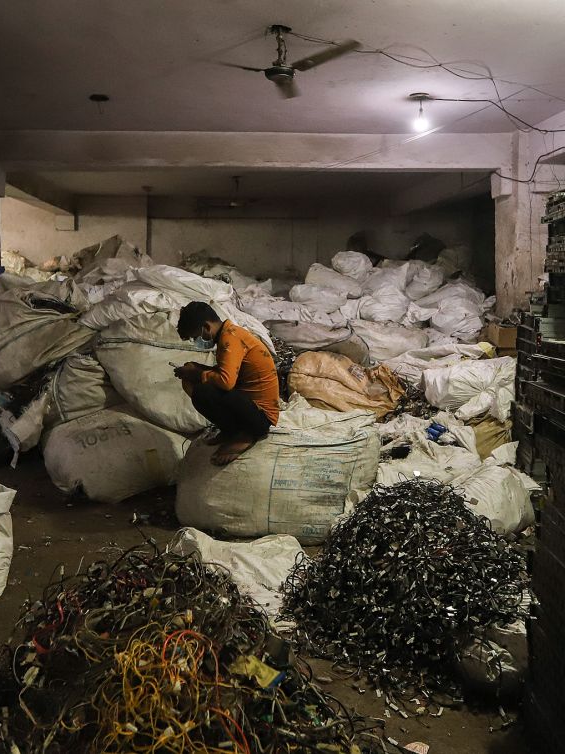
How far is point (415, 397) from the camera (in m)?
5.164
